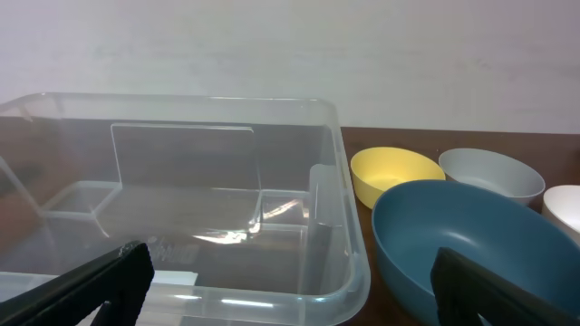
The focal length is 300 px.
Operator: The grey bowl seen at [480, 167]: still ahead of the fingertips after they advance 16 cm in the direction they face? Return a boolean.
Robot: True
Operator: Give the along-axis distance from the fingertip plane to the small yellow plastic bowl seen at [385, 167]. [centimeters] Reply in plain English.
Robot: Looks like 33.9 cm.
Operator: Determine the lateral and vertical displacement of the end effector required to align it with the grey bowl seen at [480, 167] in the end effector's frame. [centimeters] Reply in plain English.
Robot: Aligning the claw with the grey bowl seen at [480, 167] in the tool frame takes 28.7 cm to the right and 11.9 cm down.
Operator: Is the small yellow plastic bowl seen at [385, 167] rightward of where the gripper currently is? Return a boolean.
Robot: True
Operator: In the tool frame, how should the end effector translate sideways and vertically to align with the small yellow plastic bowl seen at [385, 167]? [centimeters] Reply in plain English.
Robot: It's 14.9 cm to the right and 12.4 cm down in the gripper's frame.
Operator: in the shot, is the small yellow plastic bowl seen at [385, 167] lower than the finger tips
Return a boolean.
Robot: False.
